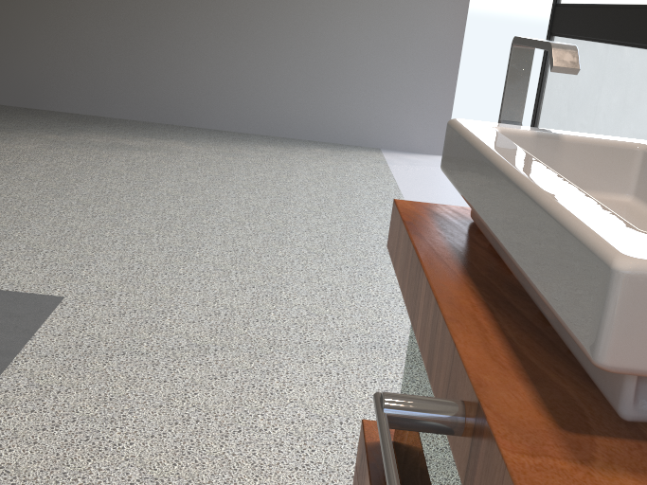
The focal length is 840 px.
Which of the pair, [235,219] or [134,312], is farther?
[235,219]

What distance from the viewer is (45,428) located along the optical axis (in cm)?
192

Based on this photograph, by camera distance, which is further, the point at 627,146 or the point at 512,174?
the point at 627,146

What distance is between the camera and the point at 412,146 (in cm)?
626

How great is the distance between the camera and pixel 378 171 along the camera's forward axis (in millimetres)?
5365

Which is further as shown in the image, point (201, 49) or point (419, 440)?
point (201, 49)

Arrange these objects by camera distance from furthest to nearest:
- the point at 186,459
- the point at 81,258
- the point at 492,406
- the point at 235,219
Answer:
1. the point at 235,219
2. the point at 81,258
3. the point at 186,459
4. the point at 492,406

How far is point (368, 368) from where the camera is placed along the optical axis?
8.05ft

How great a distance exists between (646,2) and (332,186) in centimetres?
190

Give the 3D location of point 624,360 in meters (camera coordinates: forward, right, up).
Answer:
(0.62, 0.22, -0.08)

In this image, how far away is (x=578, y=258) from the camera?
673 mm

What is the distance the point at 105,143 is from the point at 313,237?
2067 millimetres

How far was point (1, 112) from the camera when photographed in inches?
229

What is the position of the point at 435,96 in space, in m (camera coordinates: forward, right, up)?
(6.16, 0.82, 1.08)

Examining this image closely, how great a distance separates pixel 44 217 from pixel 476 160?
2783 millimetres

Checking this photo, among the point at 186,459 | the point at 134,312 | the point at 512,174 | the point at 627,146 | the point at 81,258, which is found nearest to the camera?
the point at 512,174

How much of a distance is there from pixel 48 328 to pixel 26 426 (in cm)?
57

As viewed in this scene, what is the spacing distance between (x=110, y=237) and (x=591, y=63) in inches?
96.2

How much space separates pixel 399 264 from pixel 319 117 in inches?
199

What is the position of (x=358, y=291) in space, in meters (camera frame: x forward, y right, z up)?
(3.09, 0.13, -0.18)

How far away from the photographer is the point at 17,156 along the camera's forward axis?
14.9 feet

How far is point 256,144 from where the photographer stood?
580 cm

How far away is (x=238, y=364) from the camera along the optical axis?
7.77 ft
